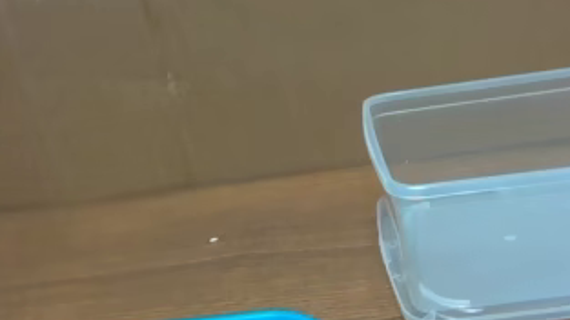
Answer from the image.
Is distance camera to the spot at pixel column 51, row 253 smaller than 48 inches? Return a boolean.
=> True
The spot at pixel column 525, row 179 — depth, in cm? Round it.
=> 32 centimeters.
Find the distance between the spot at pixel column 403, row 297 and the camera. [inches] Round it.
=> 16 inches.
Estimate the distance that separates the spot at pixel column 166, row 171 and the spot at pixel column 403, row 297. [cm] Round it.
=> 33 centimeters.
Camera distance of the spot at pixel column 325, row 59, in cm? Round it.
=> 59 centimeters.
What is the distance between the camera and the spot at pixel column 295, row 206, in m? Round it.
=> 0.57 meters.
